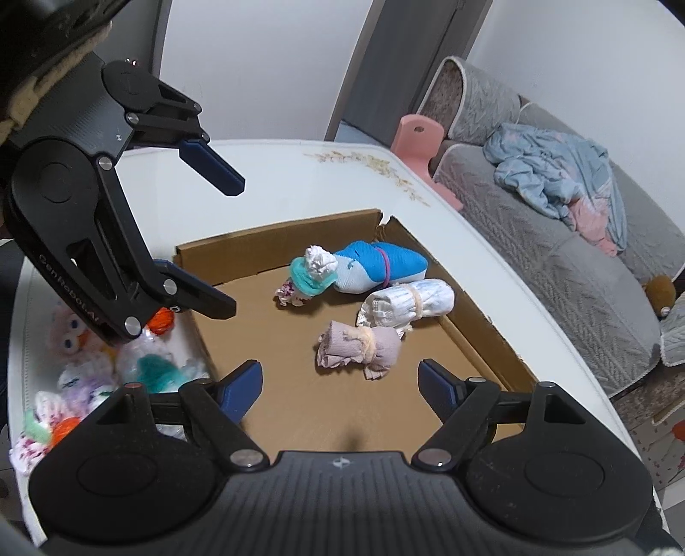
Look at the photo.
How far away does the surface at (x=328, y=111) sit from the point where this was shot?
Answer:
About 138.2 centimetres from the camera.
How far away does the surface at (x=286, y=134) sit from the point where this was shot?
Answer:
About 136.9 centimetres from the camera.
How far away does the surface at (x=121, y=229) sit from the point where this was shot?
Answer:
About 10.4 centimetres from the camera.
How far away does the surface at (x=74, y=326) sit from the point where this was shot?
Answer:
About 15.7 centimetres from the camera.
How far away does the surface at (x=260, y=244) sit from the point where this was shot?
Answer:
About 27.2 centimetres from the camera.
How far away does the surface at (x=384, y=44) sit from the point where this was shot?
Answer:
About 165.0 centimetres from the camera.
